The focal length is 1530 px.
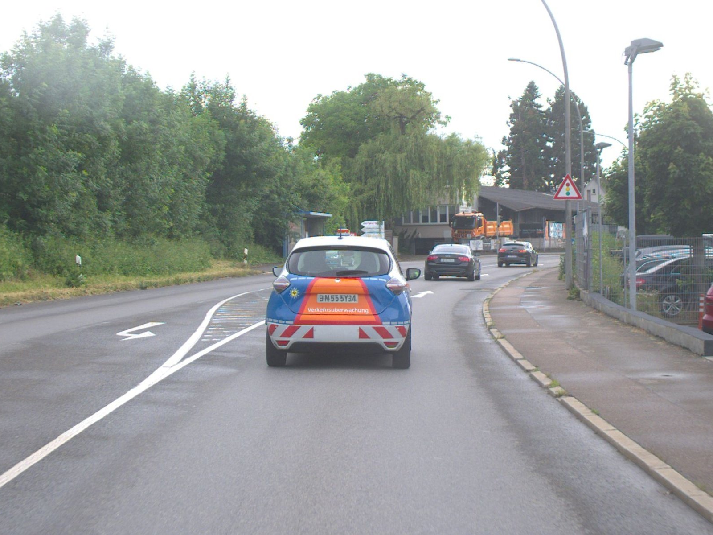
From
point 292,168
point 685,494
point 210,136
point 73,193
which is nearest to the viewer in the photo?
point 685,494

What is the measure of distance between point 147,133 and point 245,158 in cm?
1952

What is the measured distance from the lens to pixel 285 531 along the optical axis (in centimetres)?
786

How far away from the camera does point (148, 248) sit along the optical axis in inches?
2107

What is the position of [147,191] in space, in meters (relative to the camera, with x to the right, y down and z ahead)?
(-7.63, -2.74, 55.63)

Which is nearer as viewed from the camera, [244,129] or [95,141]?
[95,141]

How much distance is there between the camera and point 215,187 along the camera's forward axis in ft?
227

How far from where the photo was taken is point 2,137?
42.5 m

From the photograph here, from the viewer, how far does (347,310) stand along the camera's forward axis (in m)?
16.9

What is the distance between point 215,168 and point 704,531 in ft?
205

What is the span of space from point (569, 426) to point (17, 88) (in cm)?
3296

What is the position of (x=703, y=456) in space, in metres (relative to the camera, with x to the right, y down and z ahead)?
(2.34, 1.27, 10.36)

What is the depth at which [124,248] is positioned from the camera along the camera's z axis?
49465 millimetres

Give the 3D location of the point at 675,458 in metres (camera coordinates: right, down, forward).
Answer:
(2.15, 1.28, 10.34)

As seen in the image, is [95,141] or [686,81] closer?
[686,81]

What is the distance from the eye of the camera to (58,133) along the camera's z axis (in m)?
43.1

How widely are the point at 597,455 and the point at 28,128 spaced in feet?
116

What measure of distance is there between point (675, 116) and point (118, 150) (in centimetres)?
2077

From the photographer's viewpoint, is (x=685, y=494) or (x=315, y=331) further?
(x=315, y=331)

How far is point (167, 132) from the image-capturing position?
5587 cm

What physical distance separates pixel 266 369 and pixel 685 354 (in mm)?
5450

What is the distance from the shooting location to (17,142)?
4291cm

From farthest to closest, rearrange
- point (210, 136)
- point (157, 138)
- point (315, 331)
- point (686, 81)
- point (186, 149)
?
point (210, 136), point (186, 149), point (157, 138), point (686, 81), point (315, 331)
